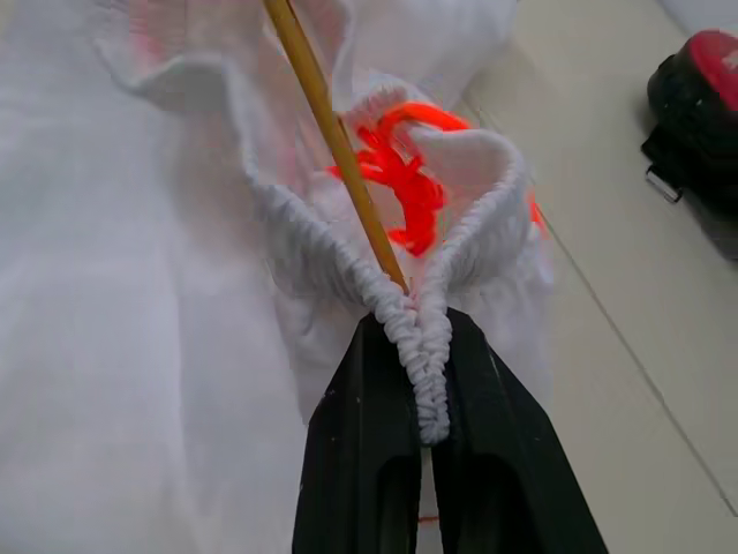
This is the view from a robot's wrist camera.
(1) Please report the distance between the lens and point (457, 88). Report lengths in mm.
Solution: 313
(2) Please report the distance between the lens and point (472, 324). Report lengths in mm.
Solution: 74
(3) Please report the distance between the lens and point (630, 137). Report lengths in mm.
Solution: 393
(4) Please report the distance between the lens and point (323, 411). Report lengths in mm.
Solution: 64
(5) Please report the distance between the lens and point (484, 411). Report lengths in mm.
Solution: 61
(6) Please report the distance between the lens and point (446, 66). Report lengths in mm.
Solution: 299
